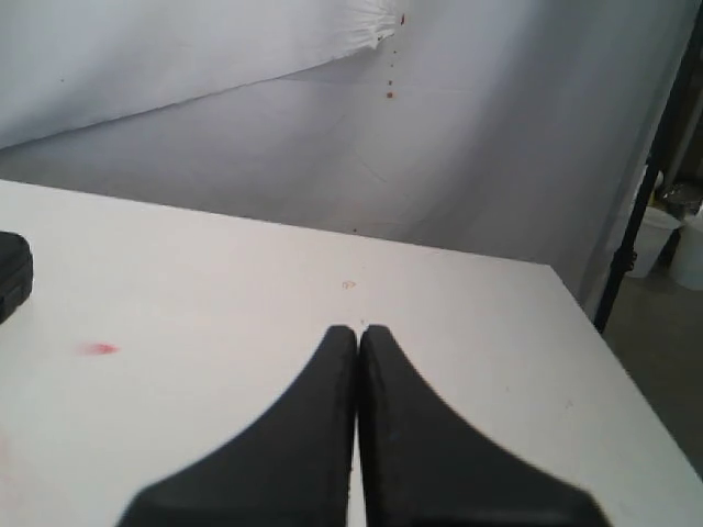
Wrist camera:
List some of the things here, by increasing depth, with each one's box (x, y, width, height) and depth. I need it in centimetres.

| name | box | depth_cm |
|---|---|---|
| white plastic sheet | [0, 0, 395, 147] | 89.4 |
| black metal pole | [594, 5, 109, 328] | 103.8 |
| white plastic bucket | [628, 206, 53, 72] | 244.6 |
| white plastic bucket | [669, 218, 34, 73] | 259.7 |

